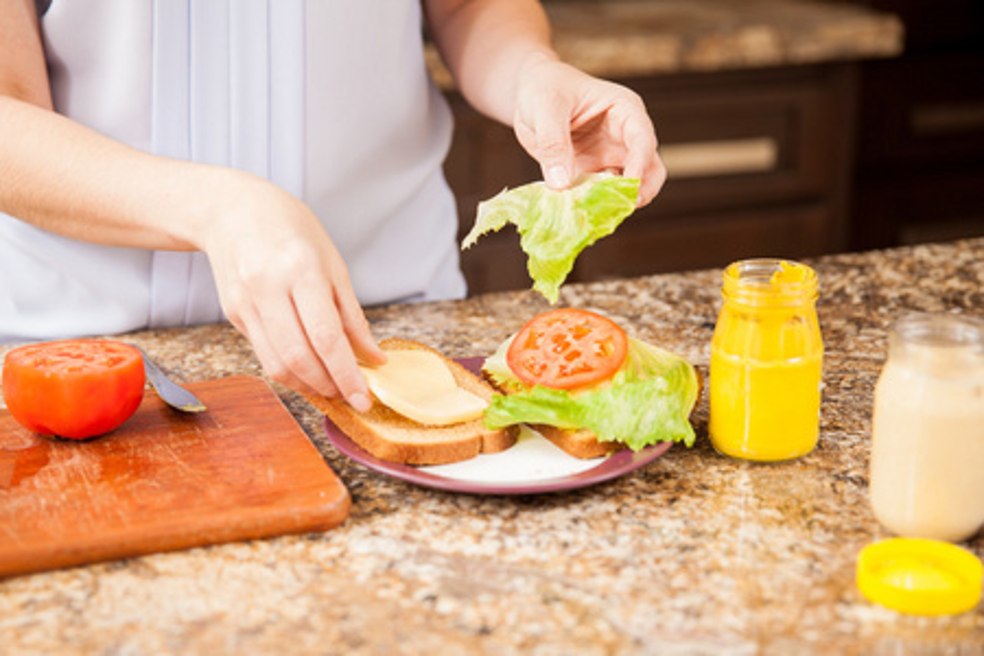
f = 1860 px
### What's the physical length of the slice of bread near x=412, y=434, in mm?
roughly 124 mm

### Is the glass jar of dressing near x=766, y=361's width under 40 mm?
no

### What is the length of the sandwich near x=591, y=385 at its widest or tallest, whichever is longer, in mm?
roughly 127 mm

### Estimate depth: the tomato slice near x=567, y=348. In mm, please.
roughly 1125 mm

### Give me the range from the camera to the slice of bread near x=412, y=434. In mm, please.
roughly 1087 mm

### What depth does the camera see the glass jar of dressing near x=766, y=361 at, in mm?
roughly 1082 mm

